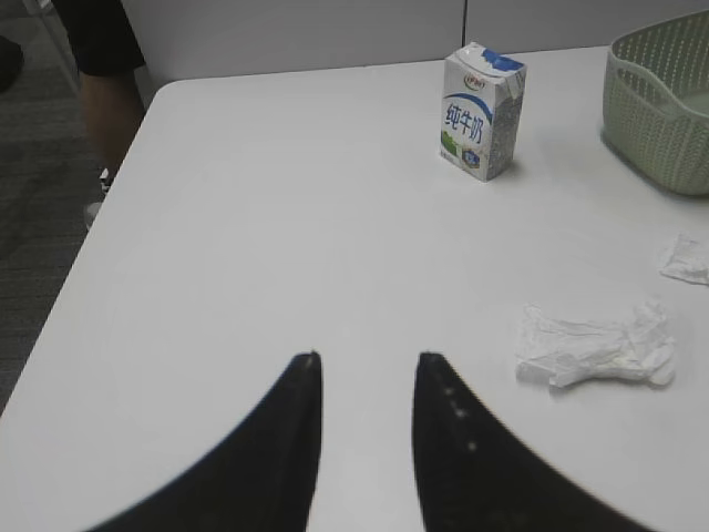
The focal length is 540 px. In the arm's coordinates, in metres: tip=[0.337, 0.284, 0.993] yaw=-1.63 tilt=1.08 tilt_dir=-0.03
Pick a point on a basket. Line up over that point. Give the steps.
Basket: pixel (661, 105)
Spot straight below the gripper: below the picture
Offset right in the picture ≈ 0.235 m
Offset up in the picture ≈ 0.328 m
Picture right, in the arm's axes = (cos(yaw), sin(yaw)) = (cos(-1.63), sin(-1.63)) = (-0.059, -0.998)
Picture up, in the arm's axes = (-sin(yaw), cos(yaw)) = (0.998, -0.059)
Move = offset right × picture right + offset up × picture up = 0.235 × (-0.059, -0.998) + 0.328 × (0.998, -0.059) = (0.313, -0.254) m
New position = tip + move = (0.337, 0.284) + (0.313, -0.254) = (0.650, 0.030) m
Length of the move = √(0.313² + (-0.254)²) = 0.403 m
Lined up before the move (within 0.02 m)? 0.403 ≥ 0.02, so no
